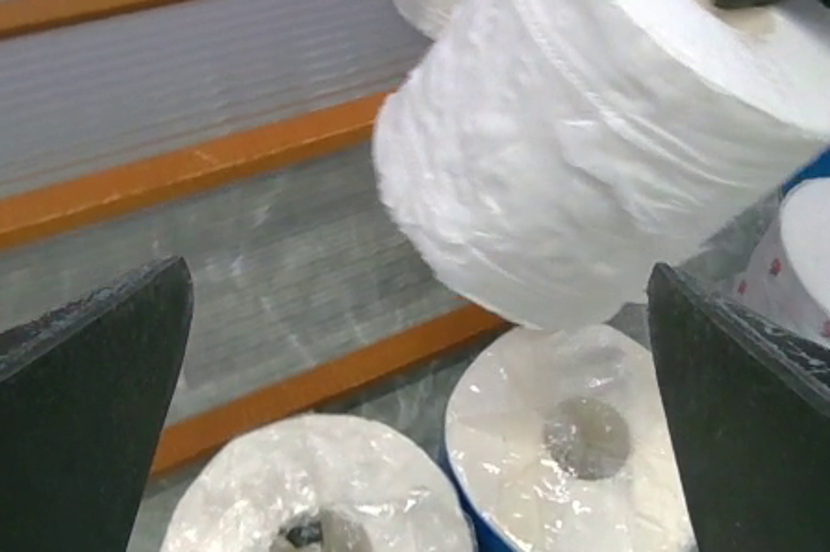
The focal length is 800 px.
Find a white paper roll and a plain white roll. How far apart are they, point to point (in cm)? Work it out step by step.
White paper roll: at (315, 532), depth ≈ 27.7 cm
Plain white roll: at (604, 112), depth ≈ 18.4 cm
Difference across the image ≈ 16.0 cm
Depth difference = 27.7 - 18.4 = 9.3 cm
Total distance = sqrt(difference across the image^2 + depth difference^2) = sqrt(16.0^2 + 9.3^2) = 18.5 cm
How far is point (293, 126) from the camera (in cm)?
33.6
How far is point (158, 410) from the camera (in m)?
0.134
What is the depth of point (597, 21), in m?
0.176
